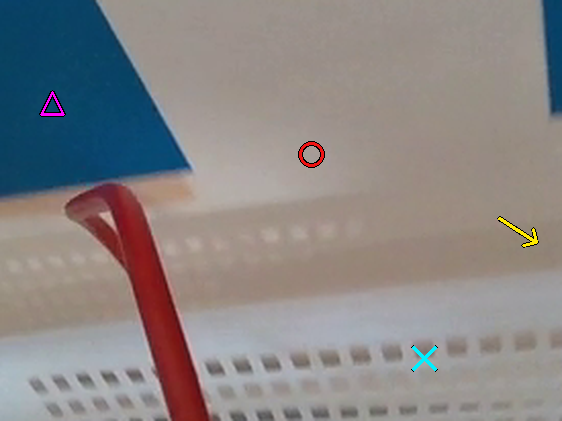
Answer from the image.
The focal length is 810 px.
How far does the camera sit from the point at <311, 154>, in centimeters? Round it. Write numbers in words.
Twenty-eight centimetres.
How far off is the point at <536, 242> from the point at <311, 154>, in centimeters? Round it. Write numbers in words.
Nine centimetres.
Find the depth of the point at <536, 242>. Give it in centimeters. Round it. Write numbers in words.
Thirty-one centimetres.
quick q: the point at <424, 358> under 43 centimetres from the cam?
Yes.
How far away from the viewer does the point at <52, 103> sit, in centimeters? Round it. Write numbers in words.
Twenty-seven centimetres.
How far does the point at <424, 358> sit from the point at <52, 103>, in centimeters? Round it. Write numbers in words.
Fifteen centimetres.
